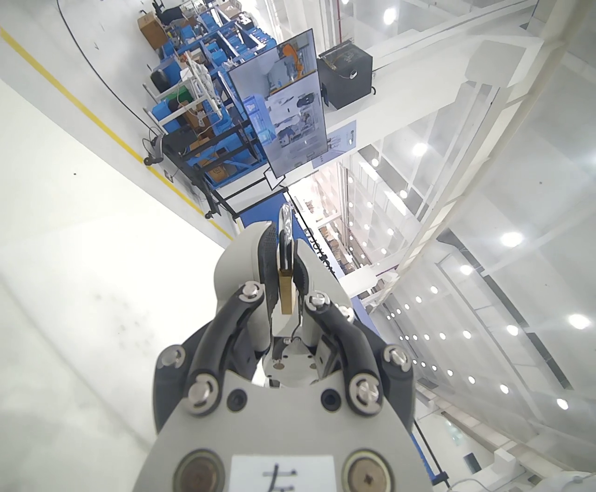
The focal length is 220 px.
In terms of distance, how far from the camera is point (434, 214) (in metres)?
4.290

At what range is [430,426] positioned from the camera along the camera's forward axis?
563.0 centimetres

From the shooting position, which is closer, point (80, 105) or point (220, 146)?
point (80, 105)

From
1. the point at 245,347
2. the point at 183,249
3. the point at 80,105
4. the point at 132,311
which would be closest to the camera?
the point at 245,347

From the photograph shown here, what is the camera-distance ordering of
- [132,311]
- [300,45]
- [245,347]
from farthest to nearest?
1. [300,45]
2. [132,311]
3. [245,347]

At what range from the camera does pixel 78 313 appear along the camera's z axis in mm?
238

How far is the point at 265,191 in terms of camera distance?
3.841 m

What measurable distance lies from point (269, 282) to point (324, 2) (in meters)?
5.448

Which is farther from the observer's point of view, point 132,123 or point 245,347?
point 132,123

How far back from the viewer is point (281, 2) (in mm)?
4338

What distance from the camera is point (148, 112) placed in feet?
8.088

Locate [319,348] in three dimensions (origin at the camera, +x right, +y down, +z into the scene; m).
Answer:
(0.011, 0.040, 0.086)

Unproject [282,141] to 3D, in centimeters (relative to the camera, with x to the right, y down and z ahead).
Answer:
(-8.0, -121.9, 258.7)

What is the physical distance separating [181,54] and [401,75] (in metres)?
3.890

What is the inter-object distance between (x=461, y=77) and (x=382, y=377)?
453.2 centimetres

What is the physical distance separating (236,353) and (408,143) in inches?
206.80

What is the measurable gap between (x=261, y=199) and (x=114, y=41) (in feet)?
9.085

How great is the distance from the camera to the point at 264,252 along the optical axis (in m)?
0.106

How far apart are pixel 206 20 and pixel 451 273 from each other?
7.551m

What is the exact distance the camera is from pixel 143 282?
0.354 meters

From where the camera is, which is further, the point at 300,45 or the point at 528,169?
the point at 528,169

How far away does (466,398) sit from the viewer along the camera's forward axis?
5677mm

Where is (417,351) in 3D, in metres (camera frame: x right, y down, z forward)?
(3.986, 3.314, 6.784)
